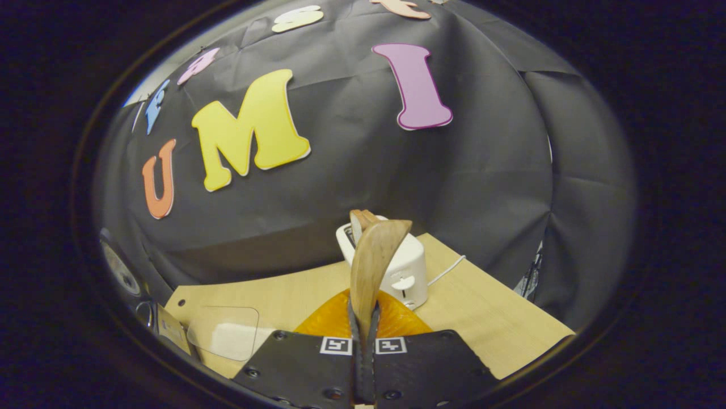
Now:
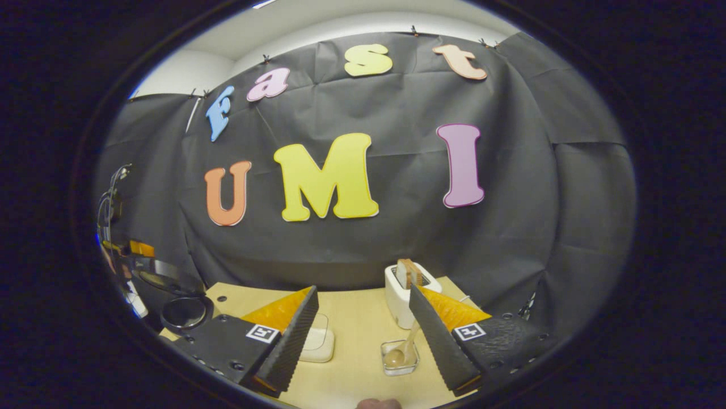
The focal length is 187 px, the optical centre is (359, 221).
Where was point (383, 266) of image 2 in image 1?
[334, 227]
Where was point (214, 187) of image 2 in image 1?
[149, 178]
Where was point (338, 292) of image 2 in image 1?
[293, 274]
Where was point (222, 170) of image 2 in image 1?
[154, 158]
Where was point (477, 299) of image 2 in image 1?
[476, 259]
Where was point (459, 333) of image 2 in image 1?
on the gripper
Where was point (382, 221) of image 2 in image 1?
[319, 162]
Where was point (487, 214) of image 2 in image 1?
[461, 145]
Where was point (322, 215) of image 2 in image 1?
[244, 171]
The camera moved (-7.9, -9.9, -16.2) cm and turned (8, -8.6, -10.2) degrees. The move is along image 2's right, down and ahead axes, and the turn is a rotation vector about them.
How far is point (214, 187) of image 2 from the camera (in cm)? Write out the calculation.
Same point in image 1: (149, 178)
Lens distortion: too large to triangulate
Depth ≈ 63.6 cm
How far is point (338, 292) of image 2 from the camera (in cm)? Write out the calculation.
Same point in image 1: (293, 274)
Lens distortion: too large to triangulate
Depth ≈ 70.5 cm
